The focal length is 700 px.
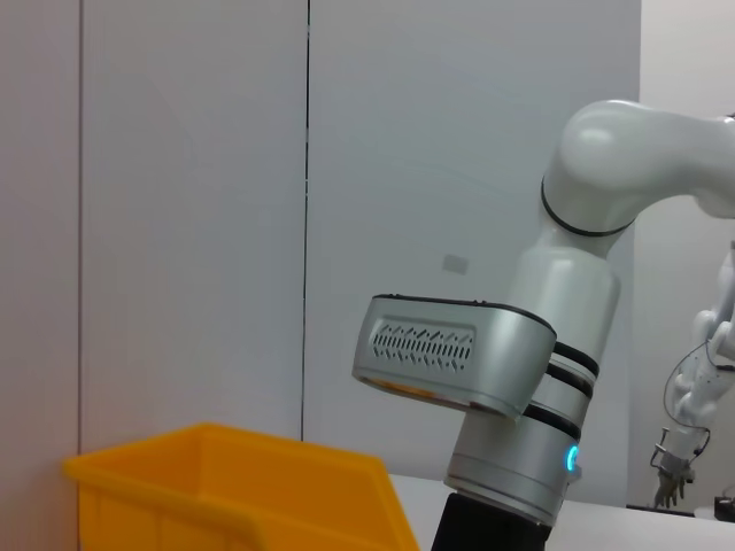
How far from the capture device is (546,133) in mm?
821

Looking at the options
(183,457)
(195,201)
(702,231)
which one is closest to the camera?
(183,457)

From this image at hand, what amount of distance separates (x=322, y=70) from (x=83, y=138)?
1.378ft

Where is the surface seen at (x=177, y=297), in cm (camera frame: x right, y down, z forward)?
(-16.9, 1.8, 65.2)

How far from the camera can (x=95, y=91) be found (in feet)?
1.799

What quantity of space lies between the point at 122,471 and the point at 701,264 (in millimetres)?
2161

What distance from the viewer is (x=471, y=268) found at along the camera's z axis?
0.849 meters

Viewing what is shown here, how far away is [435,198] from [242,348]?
29.7cm

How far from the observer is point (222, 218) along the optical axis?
2.370 ft

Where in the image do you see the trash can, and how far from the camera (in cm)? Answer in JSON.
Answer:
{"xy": [229, 481], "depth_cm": 58.7}

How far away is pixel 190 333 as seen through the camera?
0.674 m

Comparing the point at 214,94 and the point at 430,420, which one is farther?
the point at 430,420

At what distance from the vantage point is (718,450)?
2.210 meters

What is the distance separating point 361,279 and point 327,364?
119 millimetres

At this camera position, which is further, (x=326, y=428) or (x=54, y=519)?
(x=326, y=428)

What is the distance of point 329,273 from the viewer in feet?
2.945

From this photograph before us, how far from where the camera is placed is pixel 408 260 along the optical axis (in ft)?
2.853

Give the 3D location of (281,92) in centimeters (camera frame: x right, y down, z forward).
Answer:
(-9.3, -22.3, 84.0)
